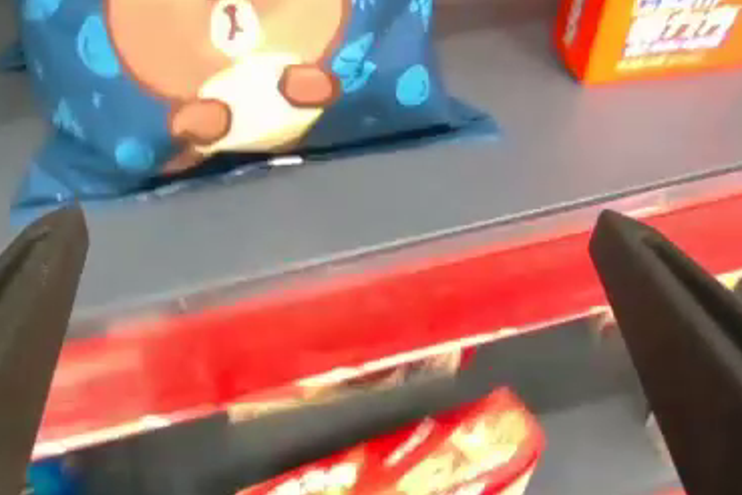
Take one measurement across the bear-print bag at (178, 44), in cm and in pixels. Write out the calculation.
Actual size ≈ 15.6 cm
Edge pixels: (24, 50), (428, 35)
Size in pixels = √((428 − 24)² + (50 − 35)²) = 404 px
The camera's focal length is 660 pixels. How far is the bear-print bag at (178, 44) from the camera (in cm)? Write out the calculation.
Distance = focal length × actual size / size in pixels = 660 × 15.6 / 404 = 25.5 cm
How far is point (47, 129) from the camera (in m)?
0.33
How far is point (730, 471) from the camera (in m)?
0.08
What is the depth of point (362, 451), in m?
0.52
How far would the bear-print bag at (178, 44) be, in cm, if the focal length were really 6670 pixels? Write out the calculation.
Distance = focal length × actual size / size in pixels = 6670 × 15.6 / 404 = 257.6 cm
